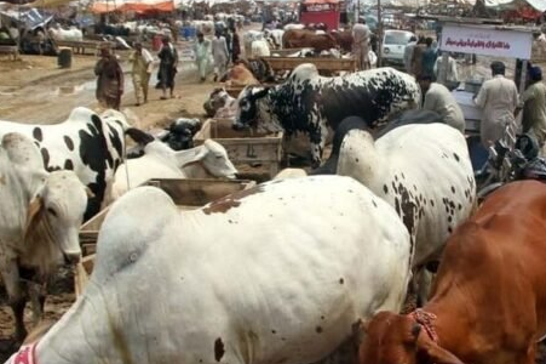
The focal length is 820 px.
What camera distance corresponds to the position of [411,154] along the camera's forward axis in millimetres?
6494

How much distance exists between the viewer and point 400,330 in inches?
137

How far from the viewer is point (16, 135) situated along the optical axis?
662 cm

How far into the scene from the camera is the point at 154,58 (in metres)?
36.6

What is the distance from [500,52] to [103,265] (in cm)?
898

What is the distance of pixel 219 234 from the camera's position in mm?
3954

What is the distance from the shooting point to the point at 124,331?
3718 mm

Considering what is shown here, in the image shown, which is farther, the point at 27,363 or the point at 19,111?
the point at 19,111

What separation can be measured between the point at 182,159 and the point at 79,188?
287cm

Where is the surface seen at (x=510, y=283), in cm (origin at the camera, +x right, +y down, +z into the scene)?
(129, 55, 437)

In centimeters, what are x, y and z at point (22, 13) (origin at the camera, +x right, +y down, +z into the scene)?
(-1312, -881, 4357)

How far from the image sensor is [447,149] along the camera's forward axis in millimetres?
6790

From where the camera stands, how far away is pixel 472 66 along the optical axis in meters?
19.6

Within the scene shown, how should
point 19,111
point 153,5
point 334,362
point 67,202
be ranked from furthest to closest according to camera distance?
point 153,5 > point 19,111 > point 67,202 > point 334,362

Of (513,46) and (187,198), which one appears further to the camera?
(513,46)

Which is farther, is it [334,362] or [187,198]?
[187,198]

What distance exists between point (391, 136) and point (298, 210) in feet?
10.1

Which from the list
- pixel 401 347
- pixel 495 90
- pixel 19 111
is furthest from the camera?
pixel 19 111

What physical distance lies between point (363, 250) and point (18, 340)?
11.5ft

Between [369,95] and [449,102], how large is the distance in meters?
2.37

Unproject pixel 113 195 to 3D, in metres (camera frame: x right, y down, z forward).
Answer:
(-1.61, 0.14, 8.37)

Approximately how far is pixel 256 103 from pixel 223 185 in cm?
440

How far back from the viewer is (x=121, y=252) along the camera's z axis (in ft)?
12.4
